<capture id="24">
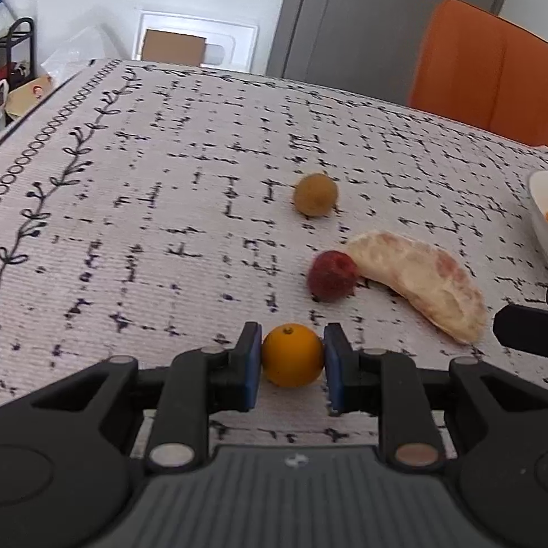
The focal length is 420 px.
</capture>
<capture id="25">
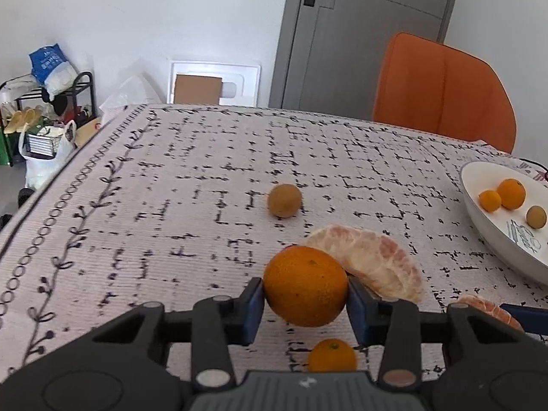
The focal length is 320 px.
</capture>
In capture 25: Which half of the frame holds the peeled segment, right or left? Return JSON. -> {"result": "right"}
